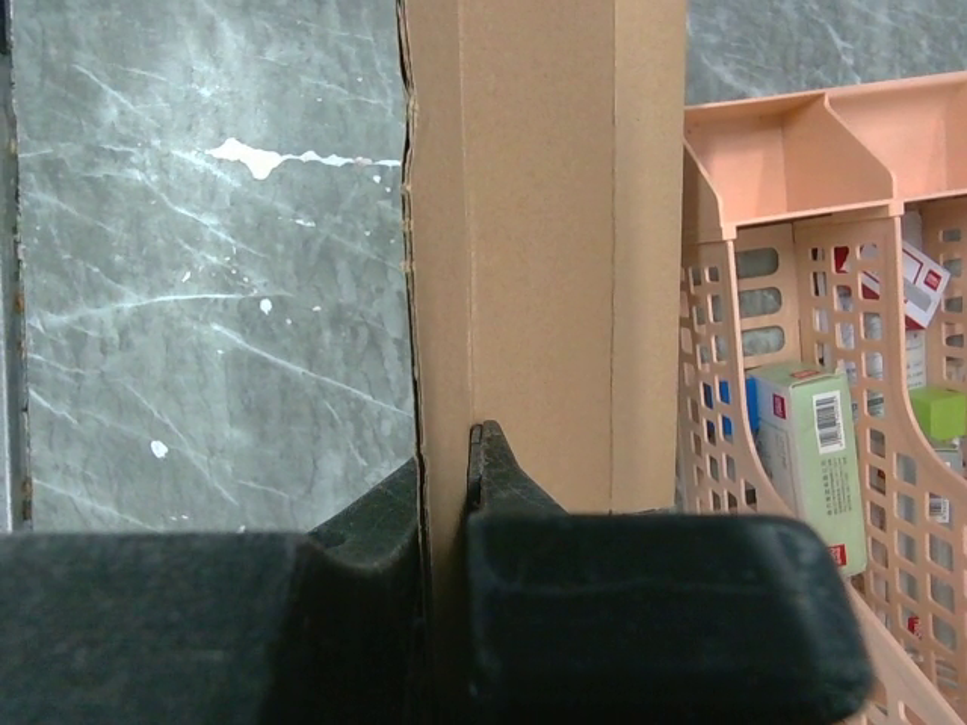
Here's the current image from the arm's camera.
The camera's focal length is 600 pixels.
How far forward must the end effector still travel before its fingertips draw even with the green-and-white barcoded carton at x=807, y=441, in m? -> 0.082 metres
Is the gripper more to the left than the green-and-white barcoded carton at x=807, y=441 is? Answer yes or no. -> yes
